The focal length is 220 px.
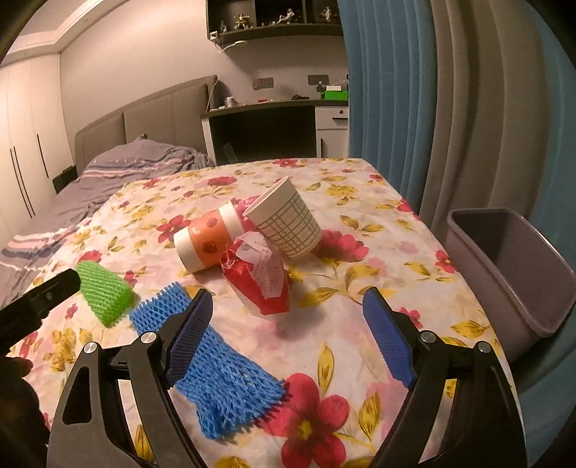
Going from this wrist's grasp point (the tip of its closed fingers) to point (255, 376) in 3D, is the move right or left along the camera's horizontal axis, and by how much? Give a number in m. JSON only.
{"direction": "left", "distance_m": 0.026}

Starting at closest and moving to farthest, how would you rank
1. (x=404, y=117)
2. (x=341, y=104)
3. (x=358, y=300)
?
(x=358, y=300) < (x=404, y=117) < (x=341, y=104)

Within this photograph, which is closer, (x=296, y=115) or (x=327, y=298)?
(x=327, y=298)

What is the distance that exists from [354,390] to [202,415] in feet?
0.389

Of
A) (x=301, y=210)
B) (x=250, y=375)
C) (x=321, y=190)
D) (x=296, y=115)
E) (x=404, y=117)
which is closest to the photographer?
(x=250, y=375)

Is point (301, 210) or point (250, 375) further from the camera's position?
point (301, 210)

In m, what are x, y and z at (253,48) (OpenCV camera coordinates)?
(-0.274, -1.537, 1.332)

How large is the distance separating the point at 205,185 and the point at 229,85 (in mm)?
1551

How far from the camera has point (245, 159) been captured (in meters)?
1.644

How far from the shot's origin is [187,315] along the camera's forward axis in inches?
3.40

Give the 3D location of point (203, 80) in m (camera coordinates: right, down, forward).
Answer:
(-0.669, -1.250, 1.383)

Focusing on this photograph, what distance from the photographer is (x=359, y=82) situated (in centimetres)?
88.8

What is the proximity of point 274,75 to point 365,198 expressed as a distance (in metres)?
1.684

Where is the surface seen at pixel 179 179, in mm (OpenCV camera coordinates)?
(-311, -163, 576)

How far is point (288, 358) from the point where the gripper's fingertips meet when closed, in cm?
7.6

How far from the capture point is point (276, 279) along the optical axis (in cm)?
18.5

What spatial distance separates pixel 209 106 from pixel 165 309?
1685mm

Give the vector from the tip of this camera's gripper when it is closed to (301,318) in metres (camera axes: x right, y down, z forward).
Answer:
(0.012, 0.042, 0.071)

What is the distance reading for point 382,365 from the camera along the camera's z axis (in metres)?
0.151

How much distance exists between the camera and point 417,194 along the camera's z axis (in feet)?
1.770

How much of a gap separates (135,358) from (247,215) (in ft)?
0.602

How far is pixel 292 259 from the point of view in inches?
10.61

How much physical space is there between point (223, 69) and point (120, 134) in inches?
43.56

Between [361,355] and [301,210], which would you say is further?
[301,210]

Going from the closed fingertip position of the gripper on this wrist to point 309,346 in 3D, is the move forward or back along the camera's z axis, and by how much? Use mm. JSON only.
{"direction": "forward", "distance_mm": 46}

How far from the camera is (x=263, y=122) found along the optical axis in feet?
4.700

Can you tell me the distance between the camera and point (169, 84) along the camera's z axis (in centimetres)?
144.0
